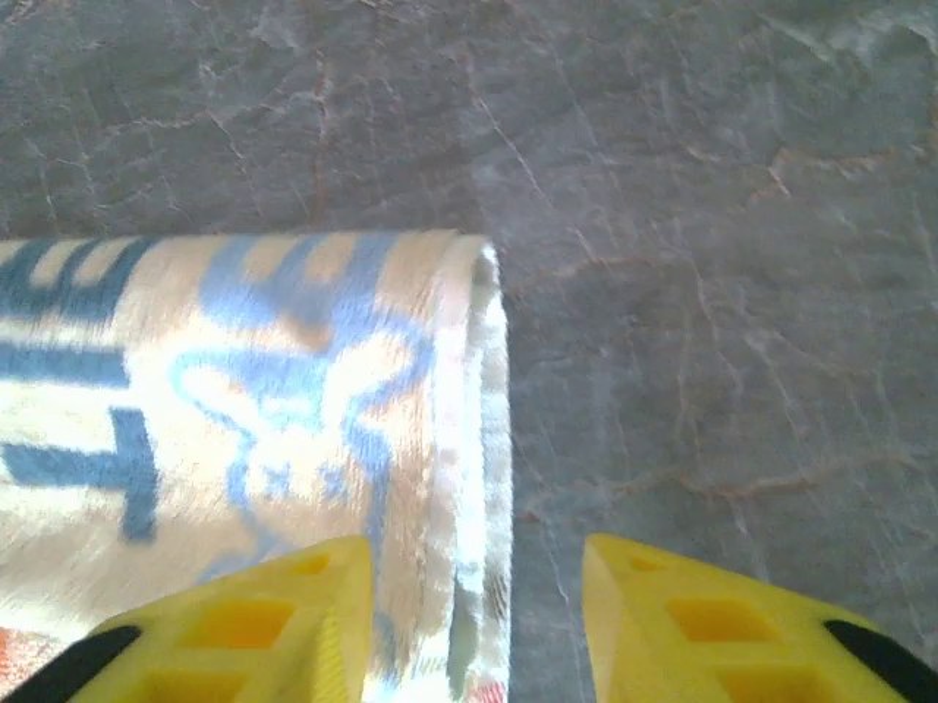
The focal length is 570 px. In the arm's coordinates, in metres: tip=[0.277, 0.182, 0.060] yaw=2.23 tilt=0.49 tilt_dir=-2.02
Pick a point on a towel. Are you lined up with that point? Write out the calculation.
Towel: pixel (223, 403)
Where the gripper would land: (513, 503)
Error right in the image ~ -0.058 m
Error up in the image ~ 0.023 m
Image right, in the arm's axes = (cos(yaw), sin(yaw)) = (cos(2.23), sin(2.23)) = (-0.612, 0.790)
Image up, in the arm's axes = (-sin(yaw), cos(yaw)) = (-0.790, -0.612)
Move = error right * image right + error up * image up = -0.058 * (-0.612, 0.790) + 0.023 * (-0.790, -0.612) = (0.017, -0.060) m
Target = tip + move = (0.277, 0.182) + (0.017, -0.060) = (0.294, 0.122) m
Distance to move = sqrt(0.017**2 + (-0.060)**2) = 0.062 m
Lined up (within 0.02 m)? 0.062 >= 0.02, so no
